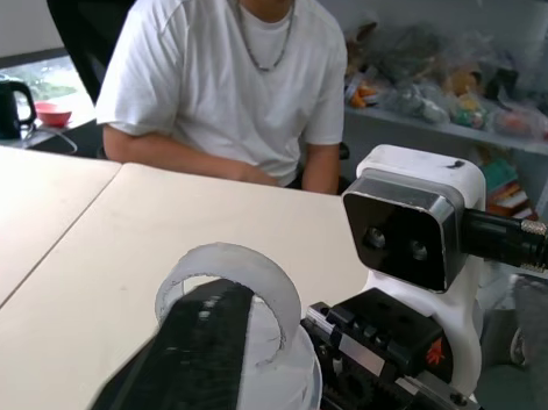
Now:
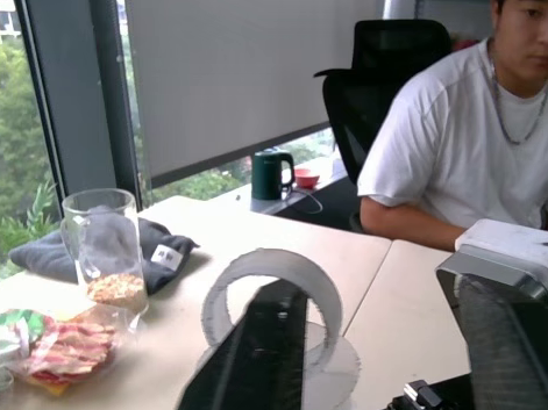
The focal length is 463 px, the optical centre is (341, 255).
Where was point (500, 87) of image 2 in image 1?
[243, 8]
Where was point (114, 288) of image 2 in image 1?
out of view
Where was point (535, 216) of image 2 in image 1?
[293, 146]
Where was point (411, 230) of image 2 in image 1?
[163, 160]
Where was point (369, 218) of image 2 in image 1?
[113, 150]
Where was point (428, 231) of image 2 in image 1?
[183, 161]
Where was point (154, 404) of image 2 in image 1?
out of view
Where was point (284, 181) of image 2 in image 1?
[22, 117]
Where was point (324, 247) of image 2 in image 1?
[33, 172]
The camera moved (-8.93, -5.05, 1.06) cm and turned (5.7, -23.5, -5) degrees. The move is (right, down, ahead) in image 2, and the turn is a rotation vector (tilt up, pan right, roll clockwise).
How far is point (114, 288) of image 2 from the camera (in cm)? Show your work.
Match in image 1: out of view, so can't triangulate
Estimated depth ≈ 42.9 cm
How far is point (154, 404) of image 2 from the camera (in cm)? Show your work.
Match in image 1: out of view, so can't triangulate
Estimated depth ≈ 37.7 cm
